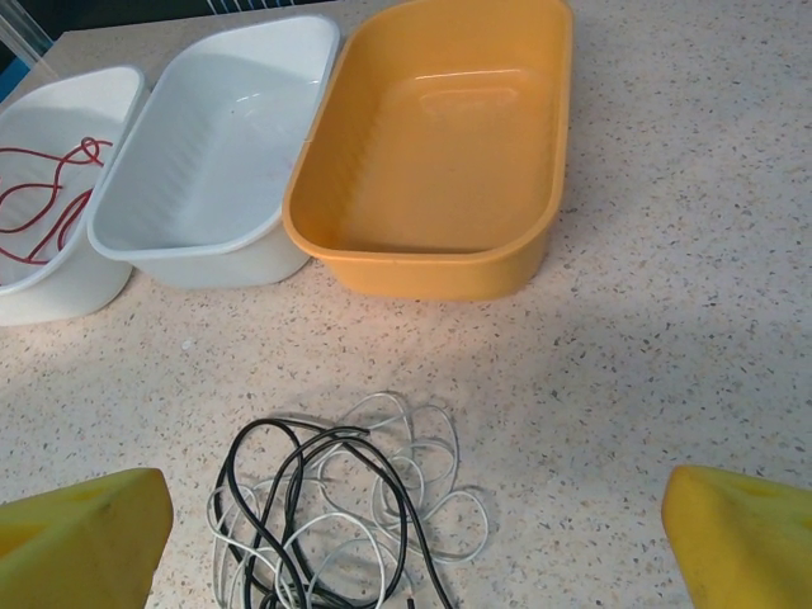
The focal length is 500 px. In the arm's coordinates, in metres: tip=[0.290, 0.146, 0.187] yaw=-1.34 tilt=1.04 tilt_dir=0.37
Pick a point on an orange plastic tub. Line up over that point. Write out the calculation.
Orange plastic tub: pixel (424, 190)
Going straight down, the gripper lands at: (501, 571)
Error right in the picture ≈ -0.029 m
Error up in the picture ≈ 0.249 m
Picture right, in the arm's axes = (cos(yaw), sin(yaw)) = (cos(-1.34), sin(-1.34)) = (0.229, -0.973)
Picture up, in the arm's axes = (-sin(yaw), cos(yaw)) = (0.973, 0.229)
Move = error right × picture right + error up × picture up = -0.029 × (0.229, -0.973) + 0.249 × (0.973, 0.229) = (0.236, 0.085) m
New position = tip + move = (0.290, 0.146) + (0.236, 0.085) = (0.526, 0.231) m
Distance to move = √(0.236² + 0.085²) = 0.251 m
Already lined up (within 0.02 m)? 0.251 ≥ 0.02, so no
